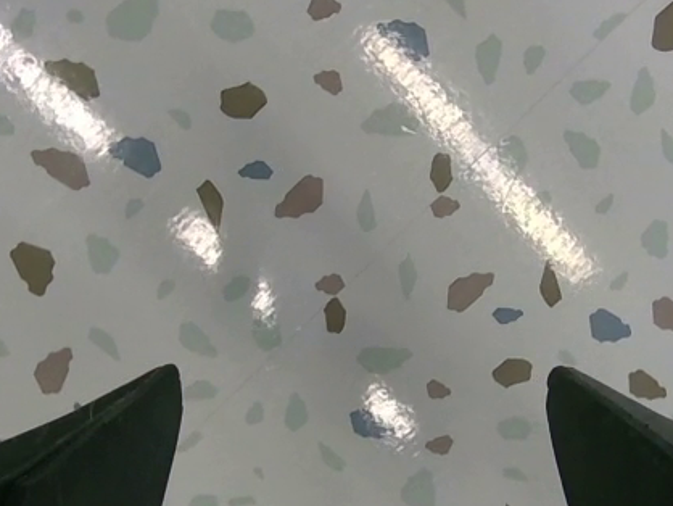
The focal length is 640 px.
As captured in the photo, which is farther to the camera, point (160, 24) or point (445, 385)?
point (445, 385)

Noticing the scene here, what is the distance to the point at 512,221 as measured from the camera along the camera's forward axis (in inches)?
9.37

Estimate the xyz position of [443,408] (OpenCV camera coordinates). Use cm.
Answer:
(4.3, 6.3, 25.1)

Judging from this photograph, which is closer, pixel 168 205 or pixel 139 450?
pixel 139 450

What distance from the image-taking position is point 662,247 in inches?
9.47

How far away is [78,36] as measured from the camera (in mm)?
224

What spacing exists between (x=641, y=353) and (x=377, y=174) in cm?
13.0

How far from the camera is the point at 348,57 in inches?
8.93

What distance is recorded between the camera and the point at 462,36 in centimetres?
22.6

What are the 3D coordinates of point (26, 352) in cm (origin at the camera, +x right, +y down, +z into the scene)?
(-11.8, 3.8, 24.3)

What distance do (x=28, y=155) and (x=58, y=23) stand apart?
46 millimetres

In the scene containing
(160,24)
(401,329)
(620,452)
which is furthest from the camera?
(401,329)

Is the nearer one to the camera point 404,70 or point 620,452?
point 620,452

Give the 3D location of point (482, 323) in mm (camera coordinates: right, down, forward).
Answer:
(57, 28, 245)

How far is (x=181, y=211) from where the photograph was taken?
0.235 meters

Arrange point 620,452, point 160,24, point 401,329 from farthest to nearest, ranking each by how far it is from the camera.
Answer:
1. point 401,329
2. point 160,24
3. point 620,452

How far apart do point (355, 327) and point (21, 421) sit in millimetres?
135

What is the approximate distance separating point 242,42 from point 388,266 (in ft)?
0.309

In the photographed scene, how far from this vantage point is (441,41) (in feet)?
0.743

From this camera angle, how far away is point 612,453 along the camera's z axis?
0.105 meters

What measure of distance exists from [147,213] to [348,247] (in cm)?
7.4

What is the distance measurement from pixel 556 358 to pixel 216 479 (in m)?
0.146

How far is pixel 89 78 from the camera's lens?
0.226 m
